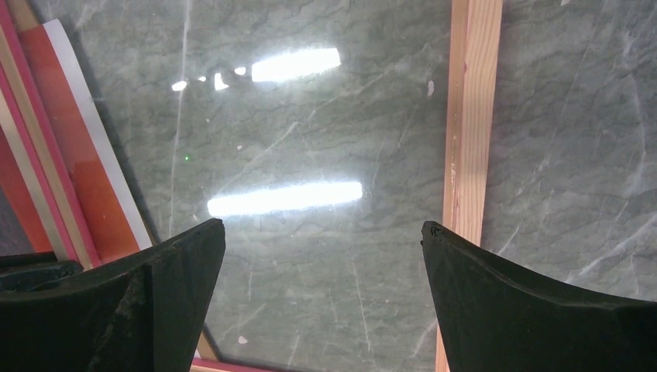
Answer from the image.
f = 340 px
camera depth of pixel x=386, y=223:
22.4 centimetres
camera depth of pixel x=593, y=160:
18.0 centimetres
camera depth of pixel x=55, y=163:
26.3 centimetres
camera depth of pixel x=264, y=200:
24.2 centimetres
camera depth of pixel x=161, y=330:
9.6 centimetres
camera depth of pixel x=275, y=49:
20.1 centimetres
